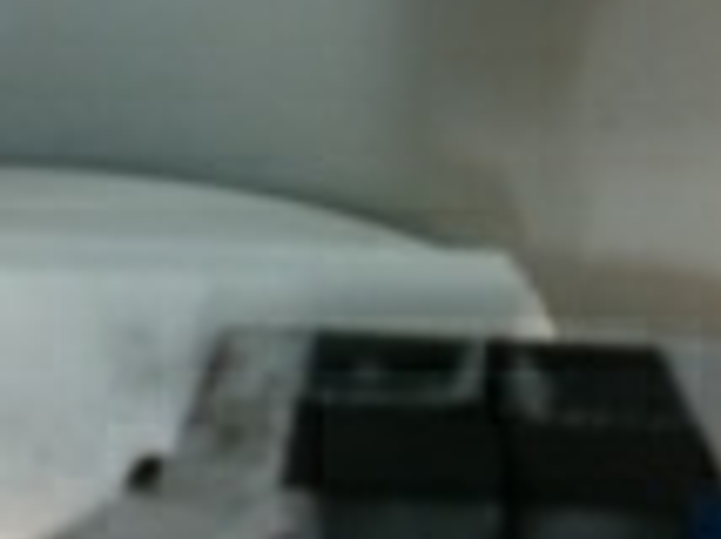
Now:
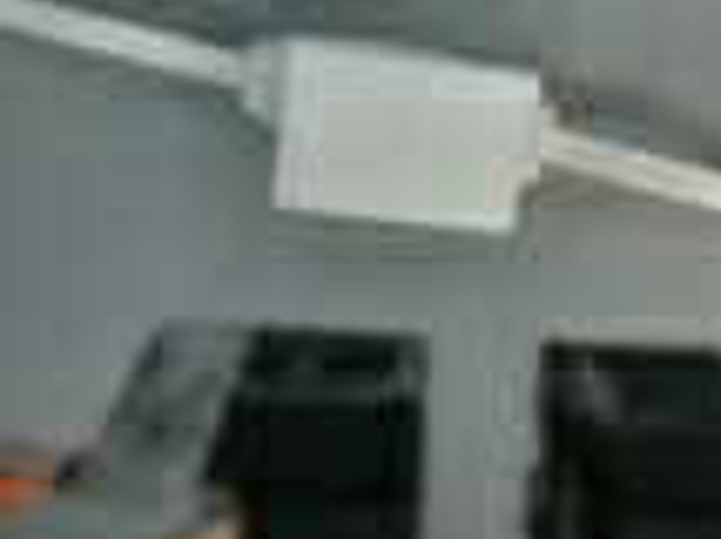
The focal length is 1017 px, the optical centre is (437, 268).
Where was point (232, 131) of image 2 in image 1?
out of view
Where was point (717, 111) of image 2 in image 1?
out of view
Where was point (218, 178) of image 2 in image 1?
out of view
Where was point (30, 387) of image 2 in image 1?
out of view
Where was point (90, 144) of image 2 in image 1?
out of view
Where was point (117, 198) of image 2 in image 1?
out of view
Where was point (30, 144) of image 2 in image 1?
out of view
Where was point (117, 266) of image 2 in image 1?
out of view
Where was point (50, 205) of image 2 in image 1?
out of view
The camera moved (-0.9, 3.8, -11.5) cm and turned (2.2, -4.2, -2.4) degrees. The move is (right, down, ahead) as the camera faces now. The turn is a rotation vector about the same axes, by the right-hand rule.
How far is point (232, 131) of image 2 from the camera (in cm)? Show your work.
Match in image 1: out of view, so can't triangulate
Depth ≈ 20.9 cm
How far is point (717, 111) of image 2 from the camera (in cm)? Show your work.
Match in image 1: out of view, so can't triangulate
Depth ≈ 19.6 cm
